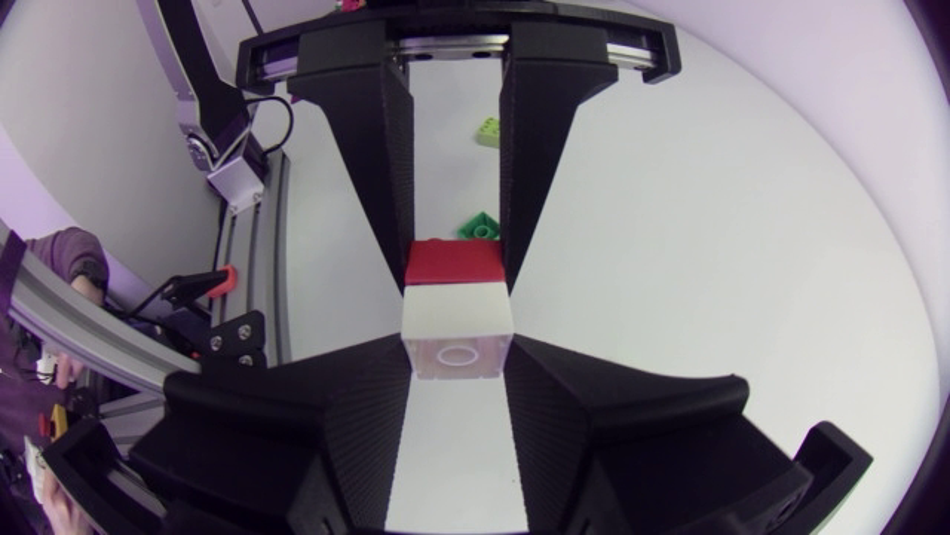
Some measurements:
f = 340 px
required jaw opening for the joined white brick at [456, 330]: 0.03 m
the joined white brick at [456, 330] depth (from camera): 0.10 m
